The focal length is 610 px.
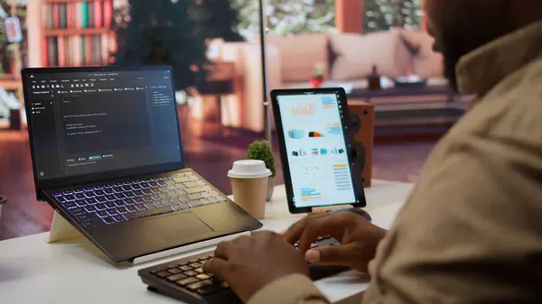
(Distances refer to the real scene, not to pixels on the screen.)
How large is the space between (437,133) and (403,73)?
0.87m

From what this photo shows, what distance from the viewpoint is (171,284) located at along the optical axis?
2.83 ft

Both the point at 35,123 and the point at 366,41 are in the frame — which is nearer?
the point at 35,123

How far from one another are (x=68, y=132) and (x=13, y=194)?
3307mm

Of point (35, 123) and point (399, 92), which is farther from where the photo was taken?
point (399, 92)

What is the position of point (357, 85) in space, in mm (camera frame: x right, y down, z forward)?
(939, -728, 6637)

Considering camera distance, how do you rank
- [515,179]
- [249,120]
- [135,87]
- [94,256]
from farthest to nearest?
[249,120] → [135,87] → [94,256] → [515,179]

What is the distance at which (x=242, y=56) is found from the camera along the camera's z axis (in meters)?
6.21

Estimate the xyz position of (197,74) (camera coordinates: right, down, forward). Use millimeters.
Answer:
(-736, -776, 6090)

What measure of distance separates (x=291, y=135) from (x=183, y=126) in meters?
4.72

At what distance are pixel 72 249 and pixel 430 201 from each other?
82 centimetres

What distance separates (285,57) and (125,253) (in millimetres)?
5669

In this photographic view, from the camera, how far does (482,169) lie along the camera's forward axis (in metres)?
0.45

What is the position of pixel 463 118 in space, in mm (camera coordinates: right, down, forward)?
(165, -29, 520)

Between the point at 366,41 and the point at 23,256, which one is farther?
the point at 366,41

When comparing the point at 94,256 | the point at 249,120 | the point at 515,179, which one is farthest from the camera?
the point at 249,120

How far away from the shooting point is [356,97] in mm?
6309

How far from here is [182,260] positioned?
0.96m

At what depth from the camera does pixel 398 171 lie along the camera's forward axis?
4.87 meters

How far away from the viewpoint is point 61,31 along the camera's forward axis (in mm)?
6277

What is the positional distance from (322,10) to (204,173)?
4.11 m

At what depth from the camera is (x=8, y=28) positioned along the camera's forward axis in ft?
20.2

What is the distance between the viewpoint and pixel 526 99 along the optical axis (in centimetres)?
46
